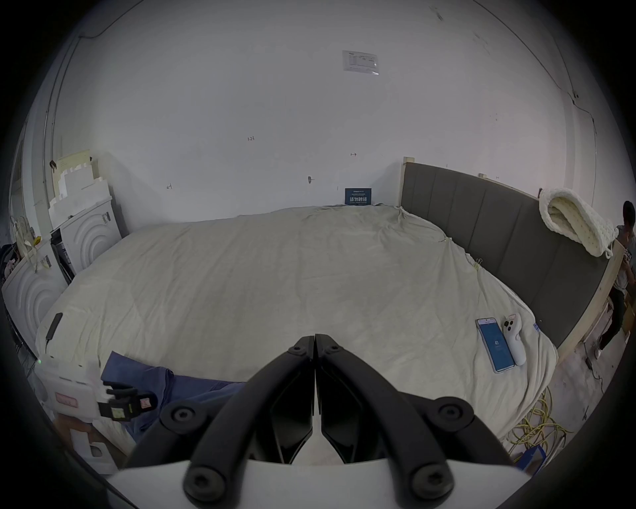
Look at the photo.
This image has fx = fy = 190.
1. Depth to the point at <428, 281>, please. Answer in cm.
Estimated at 47.9 cm.
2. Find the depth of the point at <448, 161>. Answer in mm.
The depth is 1075 mm.
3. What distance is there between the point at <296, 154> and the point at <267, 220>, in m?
0.438 m or so.
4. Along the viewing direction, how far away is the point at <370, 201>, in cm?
119.9 cm or so.
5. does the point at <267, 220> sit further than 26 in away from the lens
yes
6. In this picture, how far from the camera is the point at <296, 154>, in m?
Looks like 1.014 m.
